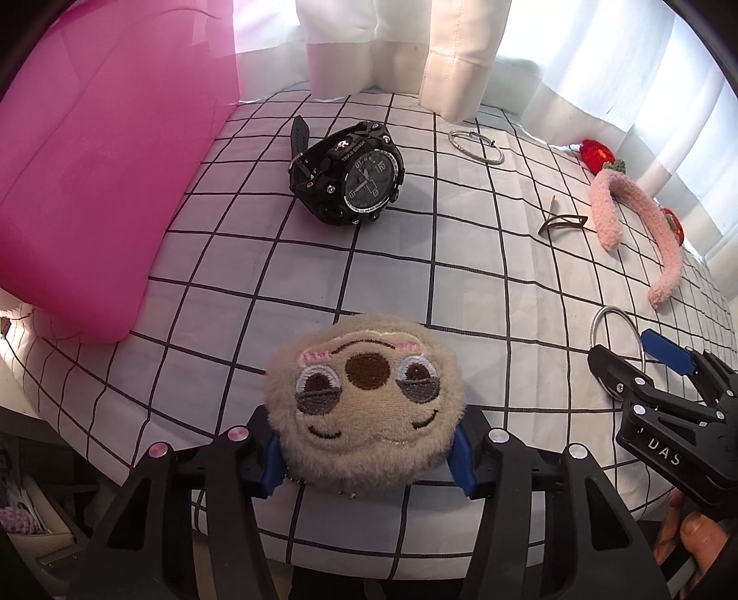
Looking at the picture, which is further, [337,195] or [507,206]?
[507,206]

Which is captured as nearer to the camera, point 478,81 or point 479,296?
point 479,296

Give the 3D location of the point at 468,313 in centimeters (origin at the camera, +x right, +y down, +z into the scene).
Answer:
(5.4, 0.3, 14.8)

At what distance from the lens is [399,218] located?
0.566 ft

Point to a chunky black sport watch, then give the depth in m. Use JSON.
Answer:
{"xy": [351, 178], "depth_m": 0.135}

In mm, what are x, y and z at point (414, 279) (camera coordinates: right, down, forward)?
(25, -16, 154)

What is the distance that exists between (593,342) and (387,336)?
0.150m

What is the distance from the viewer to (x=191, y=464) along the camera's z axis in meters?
0.064

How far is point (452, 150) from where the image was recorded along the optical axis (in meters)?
0.211

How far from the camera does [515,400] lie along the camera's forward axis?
129 mm

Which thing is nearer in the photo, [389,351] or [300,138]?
[389,351]

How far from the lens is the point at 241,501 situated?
0.168 feet

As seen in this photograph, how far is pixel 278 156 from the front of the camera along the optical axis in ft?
0.645

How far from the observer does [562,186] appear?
0.690ft

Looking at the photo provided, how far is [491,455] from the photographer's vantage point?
7.2cm

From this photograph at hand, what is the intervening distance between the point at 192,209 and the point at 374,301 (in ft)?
0.503

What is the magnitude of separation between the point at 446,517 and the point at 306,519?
63mm

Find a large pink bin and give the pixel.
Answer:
(92, 176)

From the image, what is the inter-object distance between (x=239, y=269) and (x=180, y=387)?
0.074 metres
